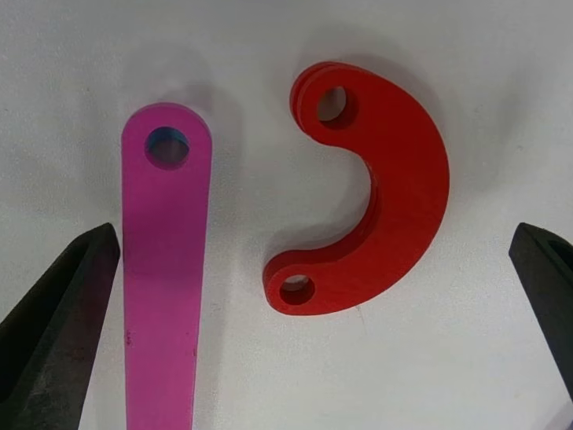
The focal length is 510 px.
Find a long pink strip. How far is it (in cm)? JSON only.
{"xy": [163, 298], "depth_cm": 13.0}
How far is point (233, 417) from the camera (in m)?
0.172
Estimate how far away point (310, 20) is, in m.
0.112
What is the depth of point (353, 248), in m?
0.138
